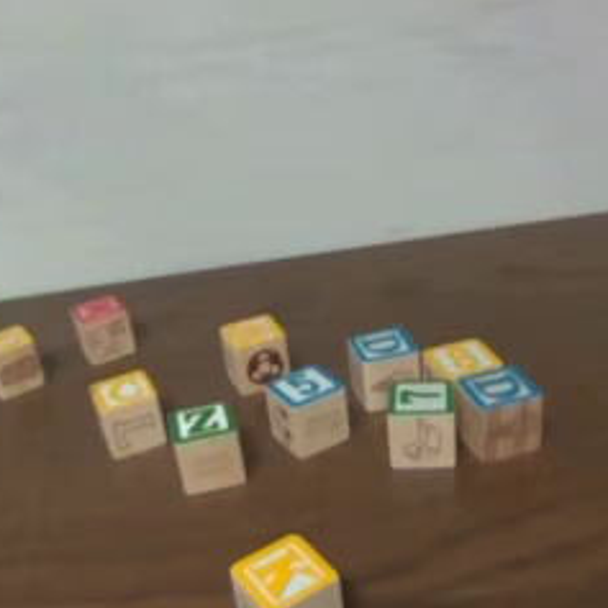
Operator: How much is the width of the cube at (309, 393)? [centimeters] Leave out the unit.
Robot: 3.8
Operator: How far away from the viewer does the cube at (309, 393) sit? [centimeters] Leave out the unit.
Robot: 39.8
